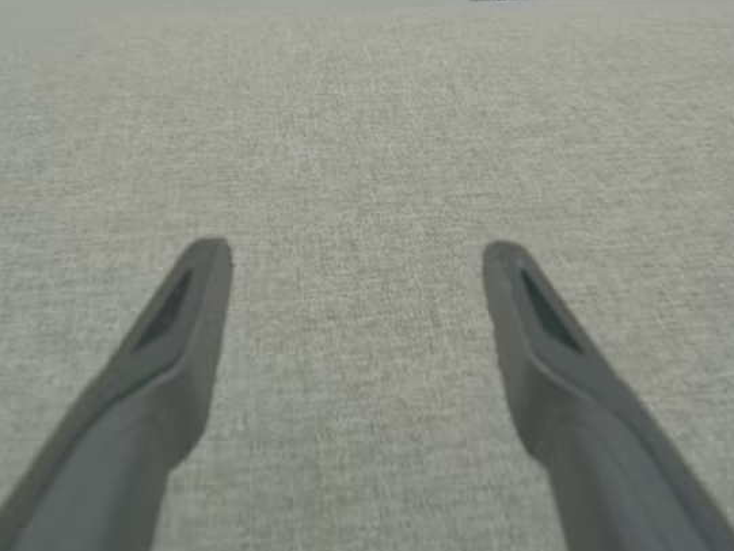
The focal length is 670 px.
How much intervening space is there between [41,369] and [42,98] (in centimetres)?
13.4

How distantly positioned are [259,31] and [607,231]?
17.7 cm

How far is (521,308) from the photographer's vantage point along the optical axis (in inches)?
3.46

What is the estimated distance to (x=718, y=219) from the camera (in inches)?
7.37

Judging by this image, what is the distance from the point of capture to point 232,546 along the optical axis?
12.5 centimetres

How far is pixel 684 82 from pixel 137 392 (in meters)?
0.237

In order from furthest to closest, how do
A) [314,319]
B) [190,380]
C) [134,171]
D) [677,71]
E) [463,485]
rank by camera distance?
[677,71]
[134,171]
[314,319]
[463,485]
[190,380]

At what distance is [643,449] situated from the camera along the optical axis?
6.9cm

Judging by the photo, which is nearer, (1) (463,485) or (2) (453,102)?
(1) (463,485)

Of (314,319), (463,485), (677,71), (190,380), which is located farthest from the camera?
(677,71)

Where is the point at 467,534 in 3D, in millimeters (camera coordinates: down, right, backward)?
(48, 19, -127)

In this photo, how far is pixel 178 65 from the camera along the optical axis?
26.1 centimetres

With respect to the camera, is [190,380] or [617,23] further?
[617,23]

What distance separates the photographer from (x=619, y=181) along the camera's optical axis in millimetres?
200

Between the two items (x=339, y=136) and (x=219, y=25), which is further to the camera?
(x=219, y=25)

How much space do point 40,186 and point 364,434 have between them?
5.12 inches

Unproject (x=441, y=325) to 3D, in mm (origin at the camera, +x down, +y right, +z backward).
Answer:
(12, 18, -161)

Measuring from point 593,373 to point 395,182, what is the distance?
0.422 ft

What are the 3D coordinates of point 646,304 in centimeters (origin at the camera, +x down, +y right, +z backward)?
(0.7, 7.0, -16.5)

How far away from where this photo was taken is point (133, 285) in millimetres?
169

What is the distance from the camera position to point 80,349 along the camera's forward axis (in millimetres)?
156

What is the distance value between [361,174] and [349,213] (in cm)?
1.9

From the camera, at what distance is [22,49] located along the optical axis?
27.4cm
